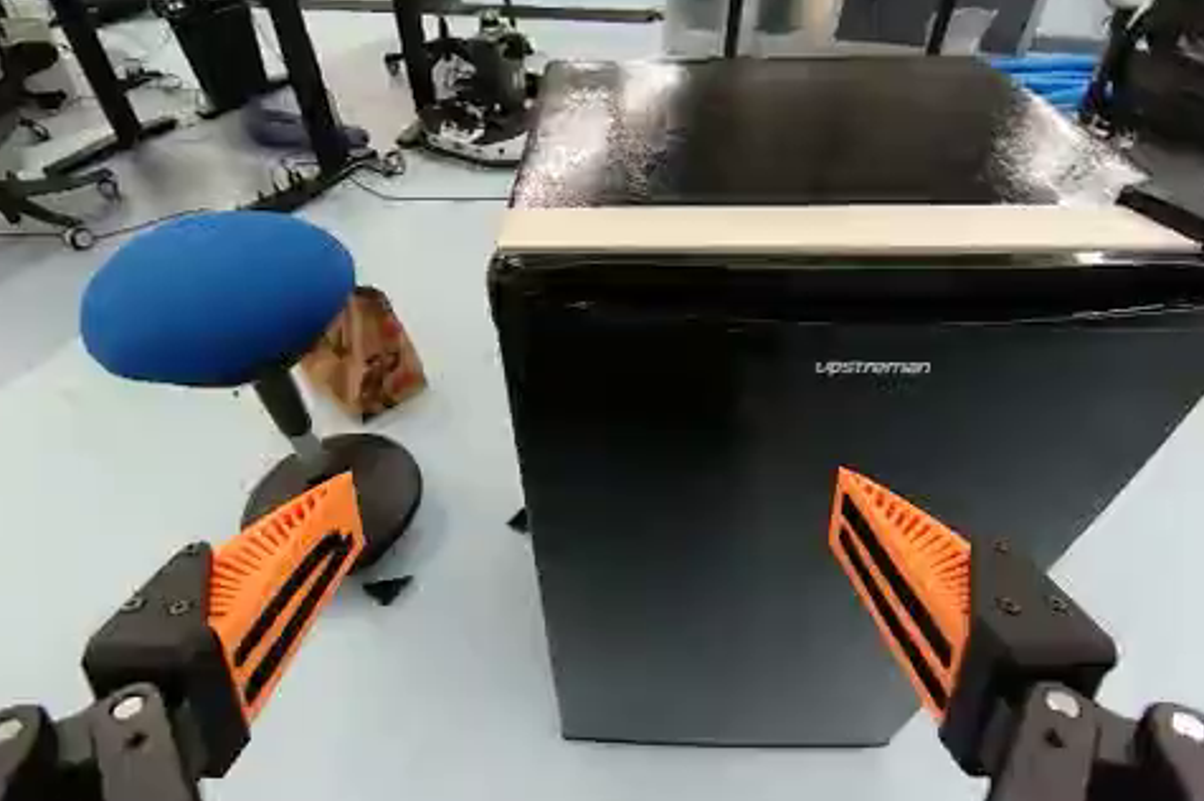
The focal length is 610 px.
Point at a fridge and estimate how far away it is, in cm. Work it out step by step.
Pixel: (731, 394)
Edges: (510, 401), (1197, 401)
Size in the image = 1197 - 510 = 687 px
Real size: about 45.2 cm
Distance = focal length * real size / size in the image = 610 * 45.2 / 687 = 40.1 cm
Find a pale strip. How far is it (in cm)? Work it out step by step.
Pixel: (842, 231)
Edges: (500, 231), (1174, 231)
Size in the image = 1174 - 500 = 674 px
Real size: about 41.8 cm
Distance = focal length * real size / size in the image = 610 * 41.8 / 674 = 37.8 cm
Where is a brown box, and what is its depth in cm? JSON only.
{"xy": [366, 356], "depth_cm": 125.0}
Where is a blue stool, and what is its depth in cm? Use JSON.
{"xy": [219, 297], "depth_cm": 68.5}
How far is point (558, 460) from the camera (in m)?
0.447
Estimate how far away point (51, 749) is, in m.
0.101
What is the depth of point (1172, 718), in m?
0.101
